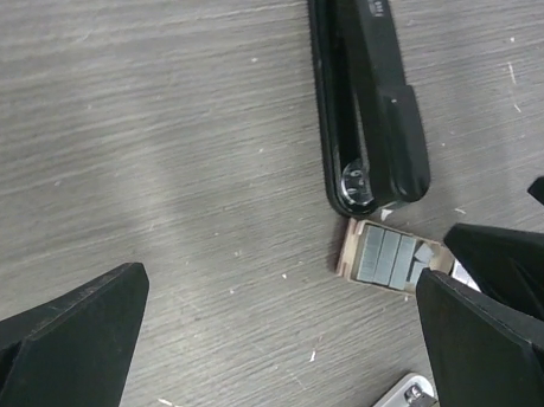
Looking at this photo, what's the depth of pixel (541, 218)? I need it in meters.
0.37 m.
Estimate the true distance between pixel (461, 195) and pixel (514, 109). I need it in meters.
0.08 m.
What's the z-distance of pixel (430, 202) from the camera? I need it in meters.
0.33 m.
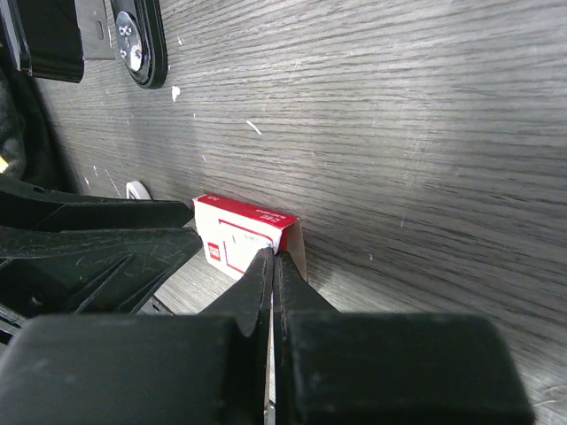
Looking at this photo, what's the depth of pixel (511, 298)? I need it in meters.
0.09 m.
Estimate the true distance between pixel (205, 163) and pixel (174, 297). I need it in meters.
0.16 m.
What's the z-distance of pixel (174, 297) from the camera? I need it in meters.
0.30 m.
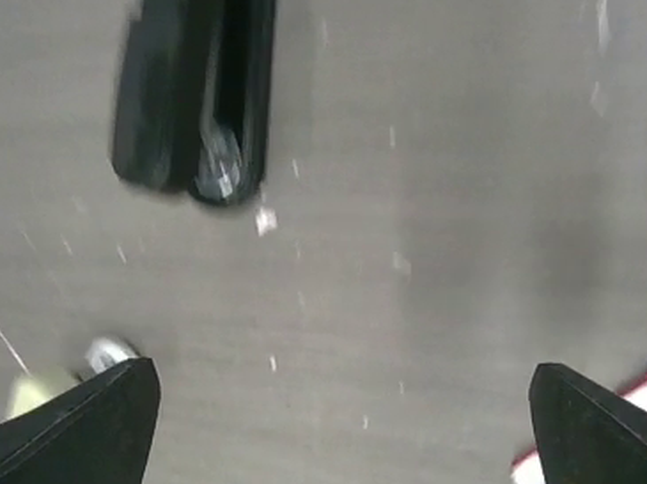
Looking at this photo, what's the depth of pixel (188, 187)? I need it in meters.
0.27 m.
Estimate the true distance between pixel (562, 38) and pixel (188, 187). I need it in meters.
0.15 m.
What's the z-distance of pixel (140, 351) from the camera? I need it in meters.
0.34 m.
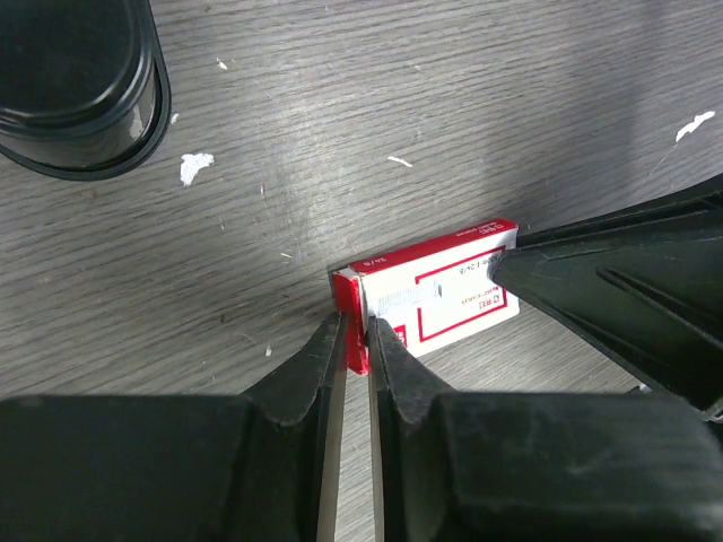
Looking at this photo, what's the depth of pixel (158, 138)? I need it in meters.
0.11 m.
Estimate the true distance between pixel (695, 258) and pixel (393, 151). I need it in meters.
0.10 m.
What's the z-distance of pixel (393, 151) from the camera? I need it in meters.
0.15 m.
